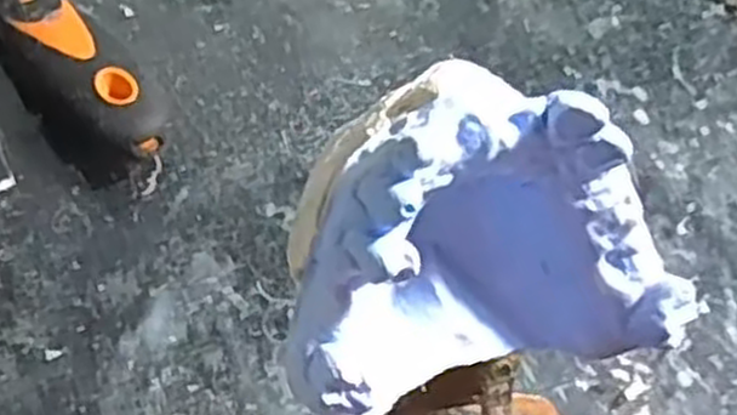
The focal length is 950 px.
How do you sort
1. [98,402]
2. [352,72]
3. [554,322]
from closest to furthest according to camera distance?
[554,322] → [98,402] → [352,72]

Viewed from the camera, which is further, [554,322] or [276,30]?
[276,30]

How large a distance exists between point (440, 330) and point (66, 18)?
0.19 metres

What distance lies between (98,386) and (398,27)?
0.17 meters

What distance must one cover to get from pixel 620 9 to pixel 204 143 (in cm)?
16.5

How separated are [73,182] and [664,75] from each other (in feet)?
0.68

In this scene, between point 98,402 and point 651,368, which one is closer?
point 98,402

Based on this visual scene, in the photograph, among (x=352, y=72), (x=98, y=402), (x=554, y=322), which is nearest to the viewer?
(x=554, y=322)

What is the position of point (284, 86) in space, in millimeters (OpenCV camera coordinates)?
(-30, -42, 331)

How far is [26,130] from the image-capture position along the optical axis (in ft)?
1.00

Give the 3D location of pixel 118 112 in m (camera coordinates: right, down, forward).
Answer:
(-0.077, -0.030, 0.286)

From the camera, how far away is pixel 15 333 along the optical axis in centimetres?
26.6

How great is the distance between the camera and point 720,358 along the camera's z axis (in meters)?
0.29

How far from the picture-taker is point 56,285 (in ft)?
0.91

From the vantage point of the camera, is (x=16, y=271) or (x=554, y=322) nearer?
(x=554, y=322)

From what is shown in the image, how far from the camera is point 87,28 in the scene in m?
0.31

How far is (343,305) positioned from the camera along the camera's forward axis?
0.15 m

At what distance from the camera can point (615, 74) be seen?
1.148 feet

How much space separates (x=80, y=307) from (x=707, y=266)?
19.0cm

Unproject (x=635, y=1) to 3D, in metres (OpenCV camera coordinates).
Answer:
(0.097, -0.076, 0.372)

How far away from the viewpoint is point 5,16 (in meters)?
0.31

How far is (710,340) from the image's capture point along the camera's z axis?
0.29m

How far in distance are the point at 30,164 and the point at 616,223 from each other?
20.2cm
